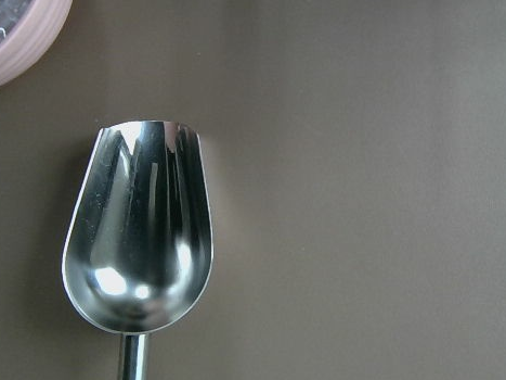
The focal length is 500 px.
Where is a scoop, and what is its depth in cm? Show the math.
Pixel: (138, 254)
Edge pixels: (61, 269), (193, 304)
Apparent span = √((193 - 61)² + (304 - 269)²) = 137 px
Physical span ≈ 8.8 cm
Depth = focal length · physical span / apparent span = 500 · 8.8 / 137 = 32.1 cm
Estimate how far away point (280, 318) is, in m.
0.36
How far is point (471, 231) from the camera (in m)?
0.35
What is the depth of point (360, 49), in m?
0.36
